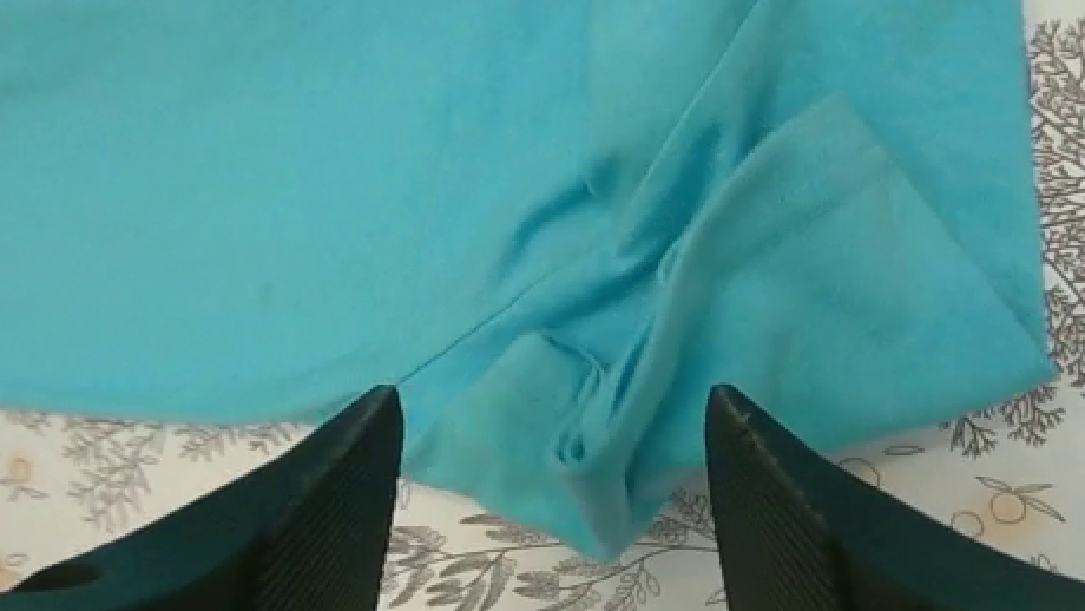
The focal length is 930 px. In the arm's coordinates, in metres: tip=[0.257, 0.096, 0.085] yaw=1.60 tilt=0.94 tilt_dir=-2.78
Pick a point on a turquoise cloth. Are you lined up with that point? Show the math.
Turquoise cloth: at (546, 71)
Going straight down, the gripper lands at: (636, 383)
Offset right in the picture ~ -0.034 m
Offset up in the picture ~ 0.072 m
Picture right, in the arm's axes = (cos(yaw), sin(yaw)) = (cos(1.60), sin(1.60)) = (-0.029, 1.000)
Picture up, in the arm's axes = (-sin(yaw), cos(yaw)) = (-1.000, -0.029)
Move = offset right * picture right + offset up * picture up = -0.034 * (-0.029, 1.000) + 0.072 * (-1.000, -0.029) = (-0.071, -0.036) m
New position = tip + move = (0.257, 0.096) + (-0.071, -0.036) = (0.186, 0.060) m
Length of the move = sqrt((-0.071)**2 + (-0.036)**2) = 0.080 m
Lined up (within 0.02 m)? 0.080 >= 0.02, so no
